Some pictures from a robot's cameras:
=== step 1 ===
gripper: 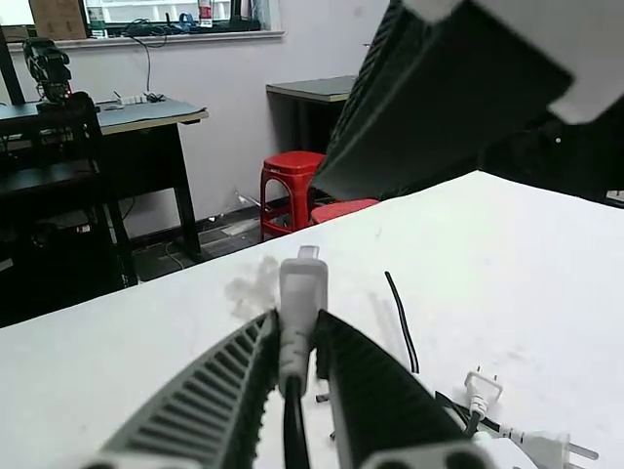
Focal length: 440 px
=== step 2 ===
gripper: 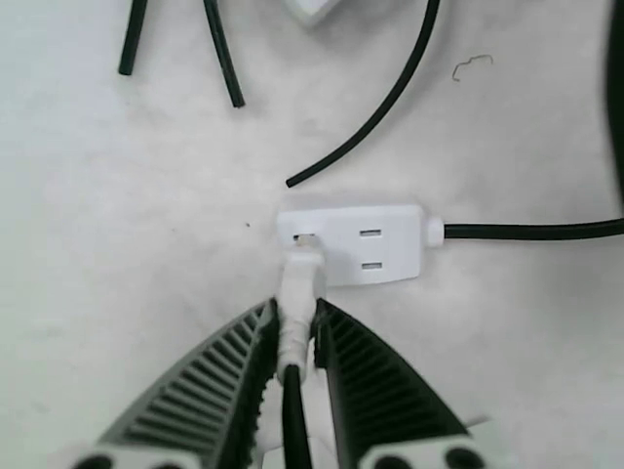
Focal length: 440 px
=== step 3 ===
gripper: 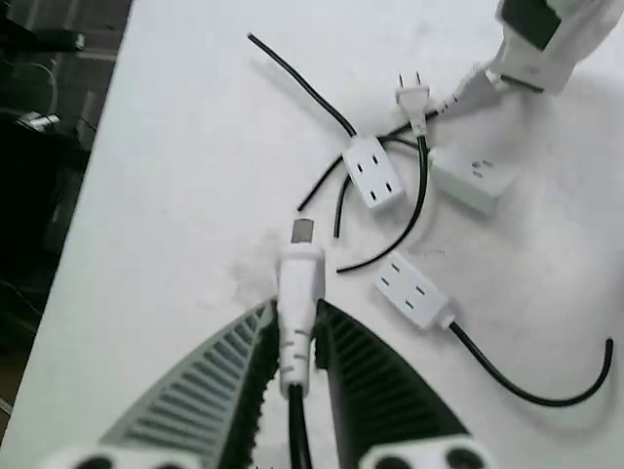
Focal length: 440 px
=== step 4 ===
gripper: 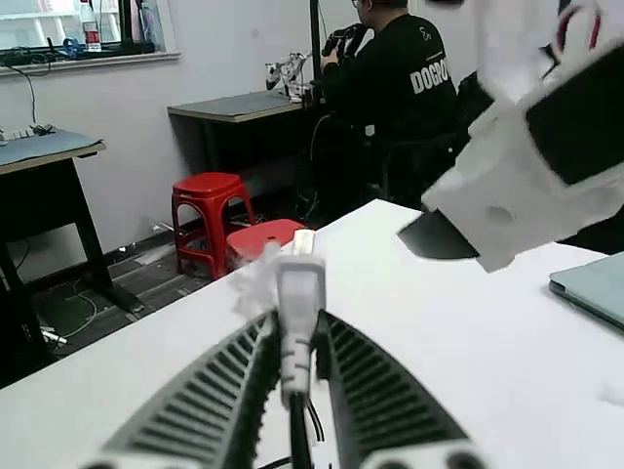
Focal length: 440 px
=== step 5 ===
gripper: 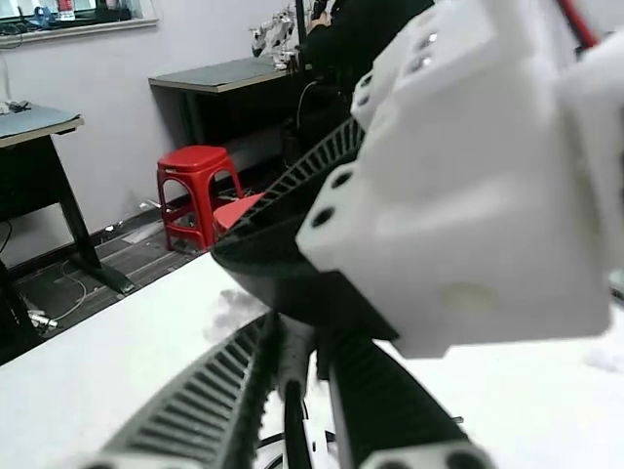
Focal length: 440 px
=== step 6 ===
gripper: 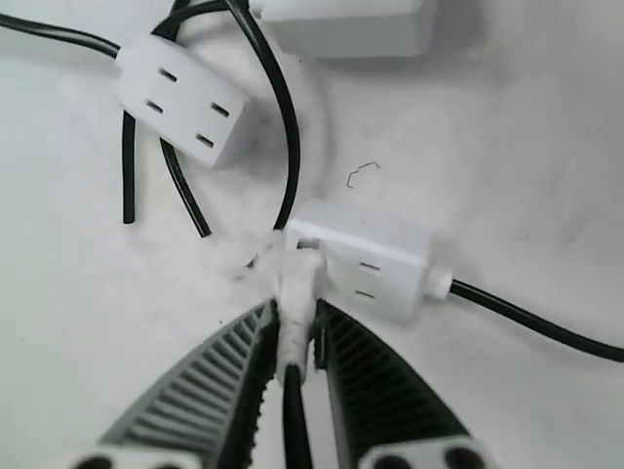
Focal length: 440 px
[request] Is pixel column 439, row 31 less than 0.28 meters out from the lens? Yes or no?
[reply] Yes
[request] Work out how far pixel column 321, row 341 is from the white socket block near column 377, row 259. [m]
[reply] Around 0.046 meters
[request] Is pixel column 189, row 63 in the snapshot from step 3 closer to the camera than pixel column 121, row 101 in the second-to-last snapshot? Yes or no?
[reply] Yes
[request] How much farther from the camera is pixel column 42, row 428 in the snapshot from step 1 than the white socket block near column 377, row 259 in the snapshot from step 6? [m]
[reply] 0.149 meters
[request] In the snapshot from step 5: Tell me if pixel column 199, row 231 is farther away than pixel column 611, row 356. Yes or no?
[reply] Yes
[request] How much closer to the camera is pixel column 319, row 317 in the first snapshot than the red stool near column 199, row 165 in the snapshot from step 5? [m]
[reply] 1.467 meters
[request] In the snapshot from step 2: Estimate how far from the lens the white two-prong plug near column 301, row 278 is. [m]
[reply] Around 0.132 meters
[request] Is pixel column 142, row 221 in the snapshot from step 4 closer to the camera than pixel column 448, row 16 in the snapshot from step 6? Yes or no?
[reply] No
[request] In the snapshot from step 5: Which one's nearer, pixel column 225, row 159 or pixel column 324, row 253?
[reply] Pixel column 324, row 253
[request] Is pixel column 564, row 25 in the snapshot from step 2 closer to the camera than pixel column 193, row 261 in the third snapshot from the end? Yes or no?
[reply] Yes
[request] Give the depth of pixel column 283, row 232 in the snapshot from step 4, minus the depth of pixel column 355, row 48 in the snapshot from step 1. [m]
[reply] -0.698 meters
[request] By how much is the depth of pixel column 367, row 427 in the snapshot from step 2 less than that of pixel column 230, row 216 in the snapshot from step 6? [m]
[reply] 0.106 meters
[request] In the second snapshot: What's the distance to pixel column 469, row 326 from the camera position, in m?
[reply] Around 0.183 meters
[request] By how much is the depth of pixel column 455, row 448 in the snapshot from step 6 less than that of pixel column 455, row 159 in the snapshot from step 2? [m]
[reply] 0.081 meters
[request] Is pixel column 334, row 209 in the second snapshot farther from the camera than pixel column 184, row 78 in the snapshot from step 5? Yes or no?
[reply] No
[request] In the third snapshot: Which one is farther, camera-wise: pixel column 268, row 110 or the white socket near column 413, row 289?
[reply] Pixel column 268, row 110
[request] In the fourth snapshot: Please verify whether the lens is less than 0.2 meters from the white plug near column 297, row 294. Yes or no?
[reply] Yes
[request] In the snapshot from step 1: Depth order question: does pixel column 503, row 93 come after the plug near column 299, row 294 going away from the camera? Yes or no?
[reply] No
